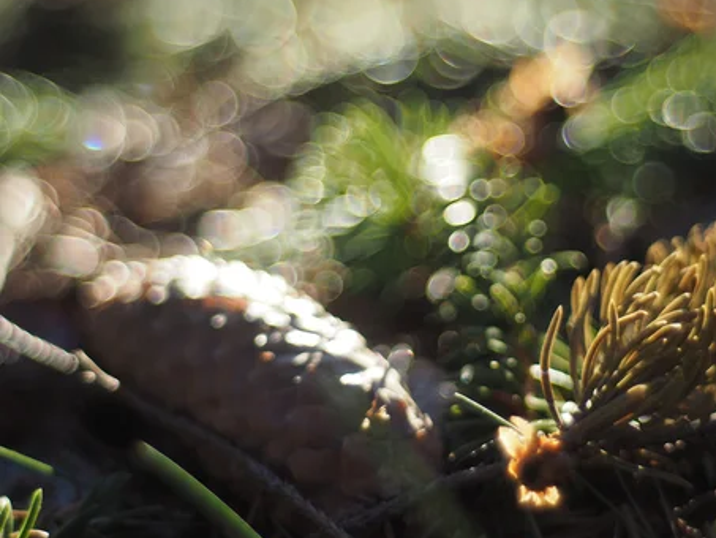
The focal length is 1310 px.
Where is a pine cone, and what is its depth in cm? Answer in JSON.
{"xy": [263, 374], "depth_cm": 21.9}
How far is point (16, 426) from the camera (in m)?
0.239
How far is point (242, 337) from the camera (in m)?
0.224
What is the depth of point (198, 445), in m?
0.219
